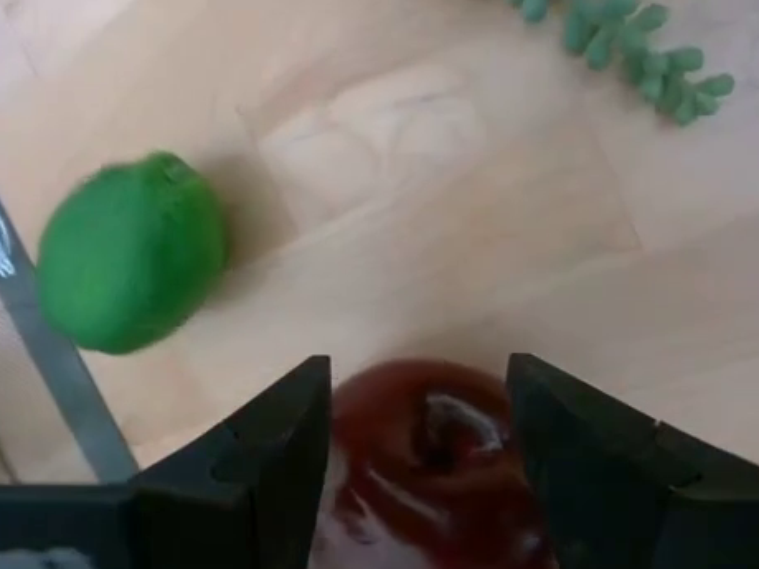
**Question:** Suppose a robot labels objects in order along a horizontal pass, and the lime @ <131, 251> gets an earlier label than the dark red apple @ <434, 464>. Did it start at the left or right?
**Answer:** left

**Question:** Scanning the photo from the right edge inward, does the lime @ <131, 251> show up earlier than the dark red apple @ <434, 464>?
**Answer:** no

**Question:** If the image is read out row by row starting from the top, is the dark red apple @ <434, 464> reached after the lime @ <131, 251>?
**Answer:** yes

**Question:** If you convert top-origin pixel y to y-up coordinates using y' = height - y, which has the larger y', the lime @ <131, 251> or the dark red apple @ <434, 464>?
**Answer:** the lime

